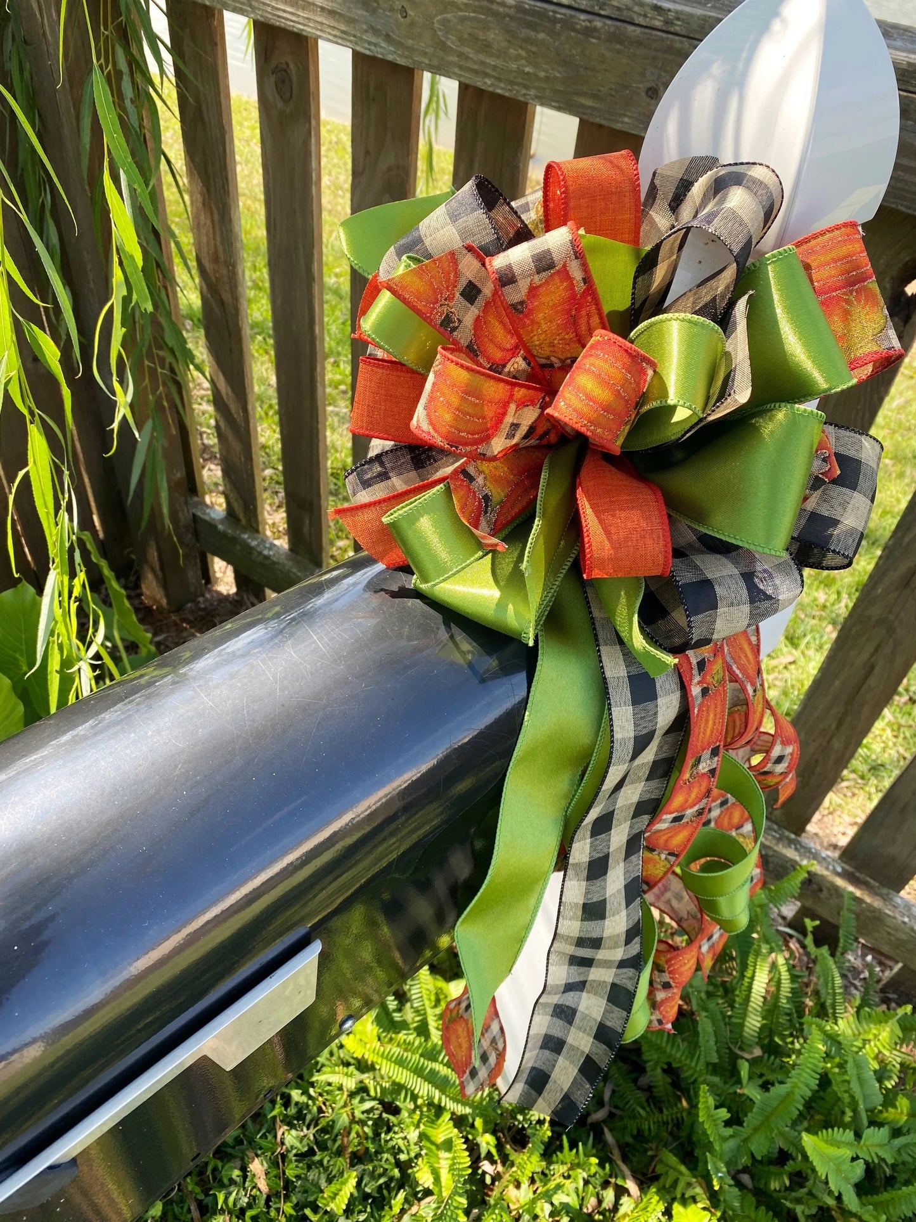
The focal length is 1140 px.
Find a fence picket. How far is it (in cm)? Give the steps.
Position in the image: (295, 274)
Edge pixels: (283, 32), (320, 567)
Apparent span = sqrt((320 - 283)**2 + (567 - 32)**2) = 536 px
Actual span ~ 69.9 cm
Depth = focal length * actual span / apparent span = 1140 * 69.9 / 536 = 148.7 cm
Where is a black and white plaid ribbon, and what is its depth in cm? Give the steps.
Position in the image: (601, 890)
Edge pixels: (561, 1121), (601, 604)
Apparent span = sqrt((601 - 561)**2 + (1121 - 604)**2) = 519 px
Actual span ~ 40.6 cm
Depth = focal length * actual span / apparent span = 1140 * 40.6 / 519 = 89.2 cm
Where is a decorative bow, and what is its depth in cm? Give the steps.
Position in the image: (634, 512)
Edge pixels: (575, 1113), (619, 153)
Apparent span = sqrt((619 - 575)**2 + (1113 - 153)**2) = 961 px
Actual span ~ 65.6 cm
Depth = focal length * actual span / apparent span = 1140 * 65.6 / 961 = 77.8 cm
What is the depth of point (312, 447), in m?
1.68
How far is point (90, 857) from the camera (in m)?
0.68
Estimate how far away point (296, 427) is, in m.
1.68
